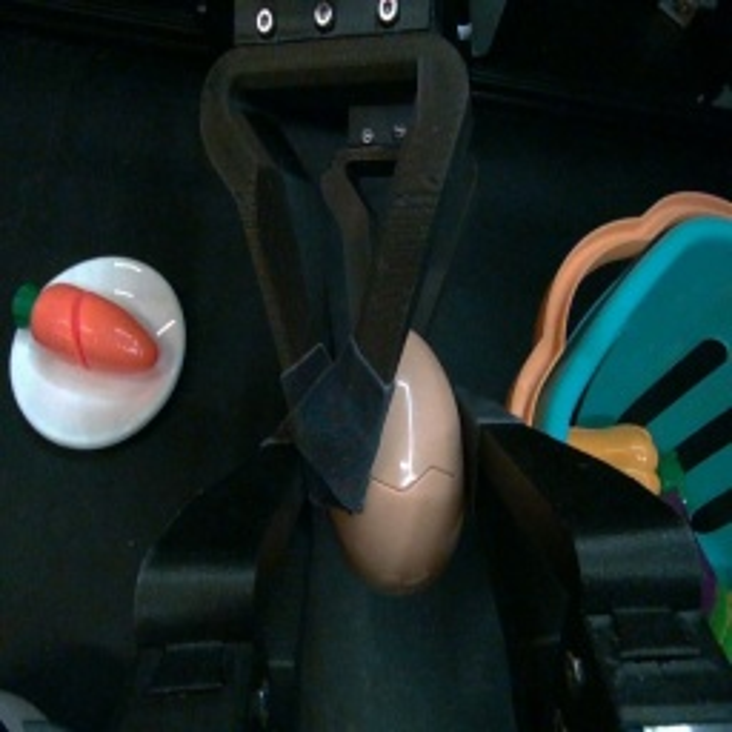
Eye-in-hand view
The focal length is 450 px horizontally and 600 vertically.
toy carrot (x, y):
98,358
point 215,639 compared to point 496,278, nearer:
point 215,639
point 98,607 or point 18,147 in front:
point 98,607
